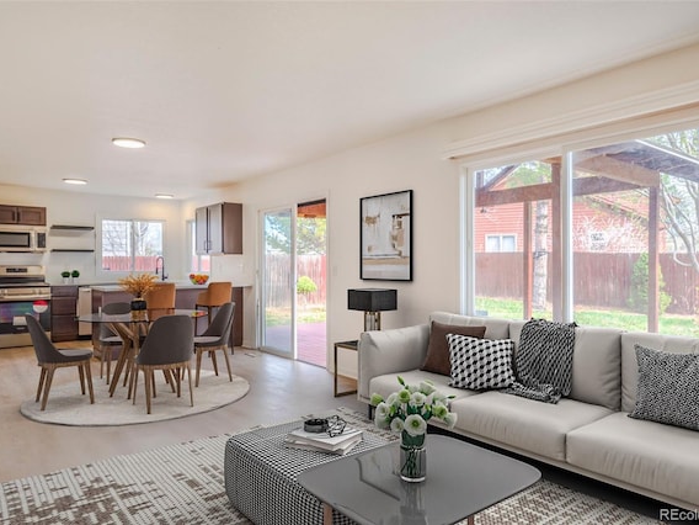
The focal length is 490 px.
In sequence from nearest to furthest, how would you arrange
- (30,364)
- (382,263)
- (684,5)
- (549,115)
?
(684,5)
(549,115)
(382,263)
(30,364)

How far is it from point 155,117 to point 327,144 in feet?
5.94

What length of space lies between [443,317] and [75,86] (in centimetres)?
336

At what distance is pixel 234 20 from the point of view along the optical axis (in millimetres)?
2619

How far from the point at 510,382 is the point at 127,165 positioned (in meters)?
5.51

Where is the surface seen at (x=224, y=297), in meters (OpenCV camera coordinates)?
(-1.75, 0.49, 6.85)

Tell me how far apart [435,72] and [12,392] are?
497 centimetres

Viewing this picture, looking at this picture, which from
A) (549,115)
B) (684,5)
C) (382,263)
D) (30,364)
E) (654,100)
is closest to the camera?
(684,5)

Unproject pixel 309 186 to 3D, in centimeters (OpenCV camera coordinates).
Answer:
(-51, -97, 625)

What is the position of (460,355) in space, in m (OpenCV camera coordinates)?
(0.81, 0.67, 3.56)

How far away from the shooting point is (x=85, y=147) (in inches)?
212

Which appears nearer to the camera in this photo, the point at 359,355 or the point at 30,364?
the point at 359,355

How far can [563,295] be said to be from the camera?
12.1 feet

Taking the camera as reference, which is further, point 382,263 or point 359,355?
point 382,263

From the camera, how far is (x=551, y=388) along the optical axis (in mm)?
3180

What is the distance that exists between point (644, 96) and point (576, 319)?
158 centimetres

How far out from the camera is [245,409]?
4302 mm

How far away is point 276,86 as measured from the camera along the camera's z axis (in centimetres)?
363

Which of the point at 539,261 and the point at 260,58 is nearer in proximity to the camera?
the point at 260,58

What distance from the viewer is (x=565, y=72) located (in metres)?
3.38

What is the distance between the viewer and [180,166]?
657 centimetres

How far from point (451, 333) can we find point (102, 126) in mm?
3691

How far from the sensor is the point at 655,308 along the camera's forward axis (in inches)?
128
